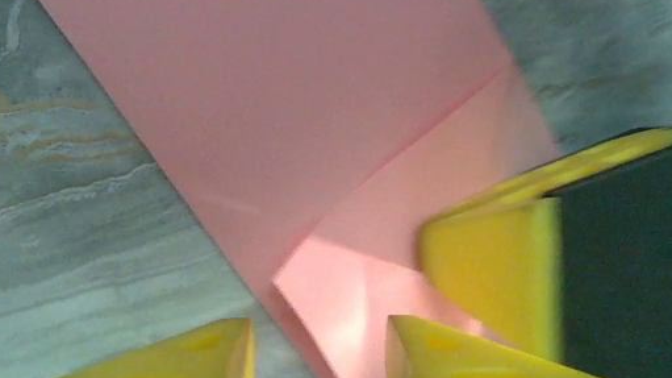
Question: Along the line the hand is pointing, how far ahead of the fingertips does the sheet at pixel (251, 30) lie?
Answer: 5.4cm.

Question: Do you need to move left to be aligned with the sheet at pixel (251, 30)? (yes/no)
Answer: Yes

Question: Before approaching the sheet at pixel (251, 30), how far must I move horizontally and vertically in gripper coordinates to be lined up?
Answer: 1.6cm to the left; 4.4cm up.

